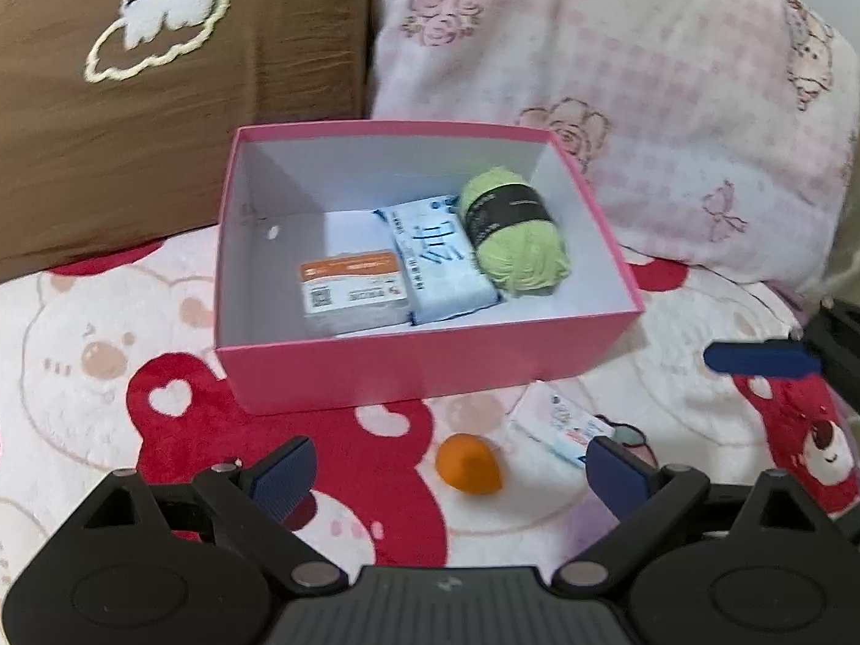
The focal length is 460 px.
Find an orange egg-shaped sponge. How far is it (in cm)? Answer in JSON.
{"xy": [469, 463], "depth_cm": 30.3}
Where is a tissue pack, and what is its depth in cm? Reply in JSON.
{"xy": [437, 260], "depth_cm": 38.9}
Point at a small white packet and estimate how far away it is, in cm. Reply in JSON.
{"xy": [560, 425], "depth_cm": 34.1}
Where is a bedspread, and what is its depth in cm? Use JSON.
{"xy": [62, 349], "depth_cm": 29.6}
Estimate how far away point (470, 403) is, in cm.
35.8
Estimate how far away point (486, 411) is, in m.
0.357
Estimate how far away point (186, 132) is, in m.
0.311
